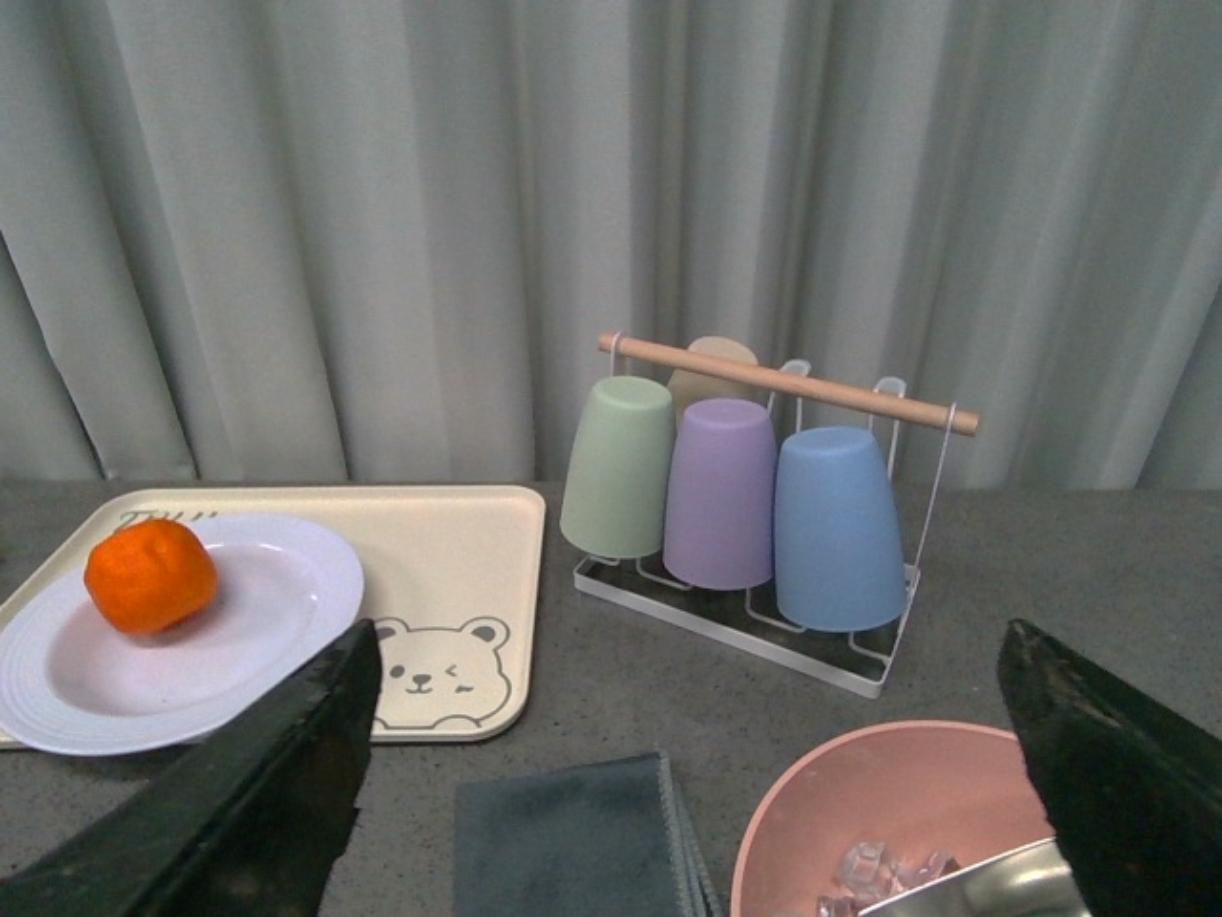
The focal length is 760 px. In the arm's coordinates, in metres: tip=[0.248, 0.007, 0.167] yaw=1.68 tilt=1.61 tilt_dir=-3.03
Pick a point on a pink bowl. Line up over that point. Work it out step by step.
Pink bowl: at (879, 812)
Going straight down, the gripper lands: below the image
Offset right in the image ≈ 0.111 m
Offset up in the image ≈ 0.157 m
Image right, in the arm's axes = (cos(yaw), sin(yaw)) = (cos(1.68), sin(1.68)) = (-0.109, 0.994)
Image up, in the arm's axes = (-sin(yaw), cos(yaw)) = (-0.994, -0.109)
Move = offset right * image right + offset up * image up = 0.111 * (-0.109, 0.994) + 0.157 * (-0.994, -0.109) = (-0.168, 0.093) m
New position = tip + move = (0.248, 0.007) + (-0.168, 0.093) = (0.080, 0.100) m
Length of the move = sqrt((-0.168)^2 + 0.093^2) = 0.192 m
Lined up before the move (within 0.02 m)? 0.192 >= 0.02, so no
